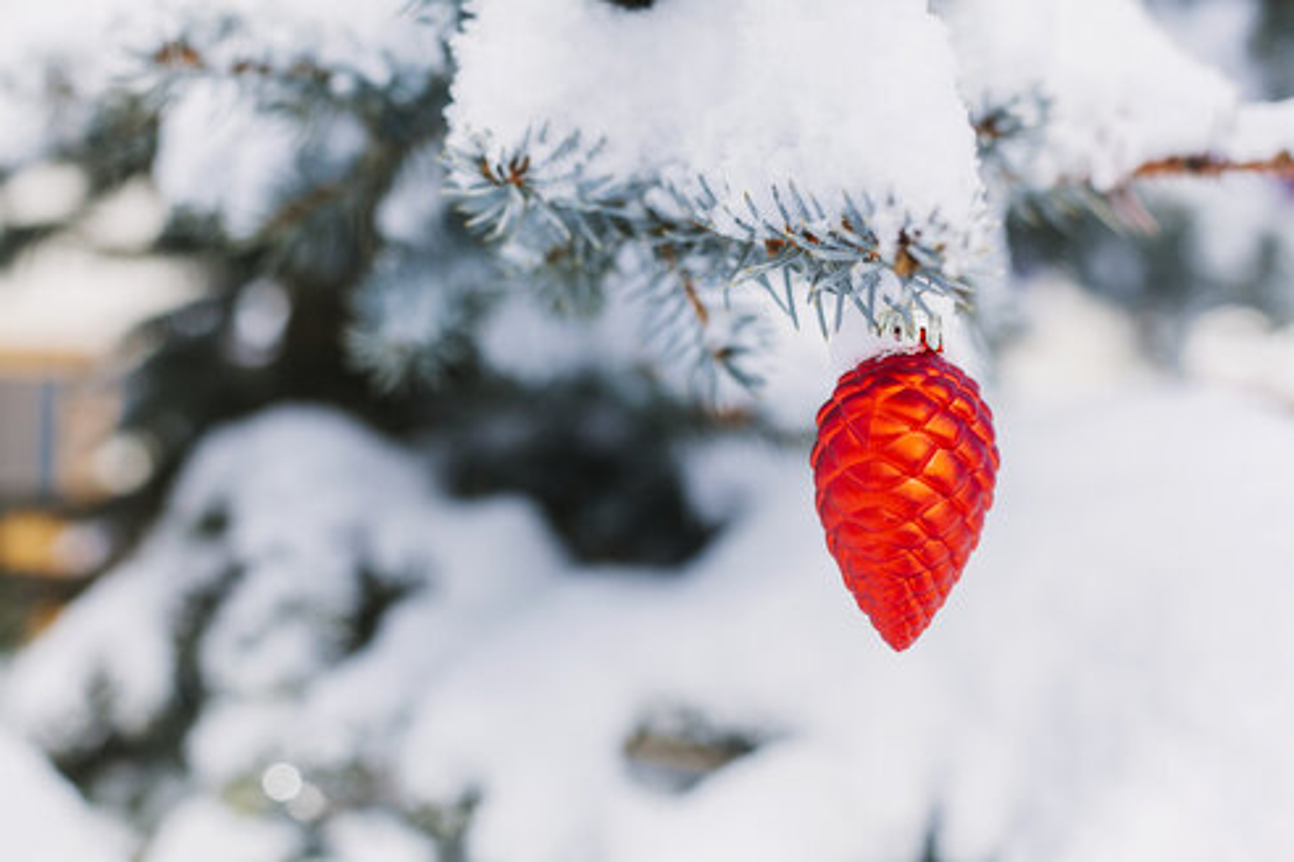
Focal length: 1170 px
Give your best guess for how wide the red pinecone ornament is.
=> 0.048 m
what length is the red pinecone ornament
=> 0.080 m
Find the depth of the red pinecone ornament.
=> 0.314 m
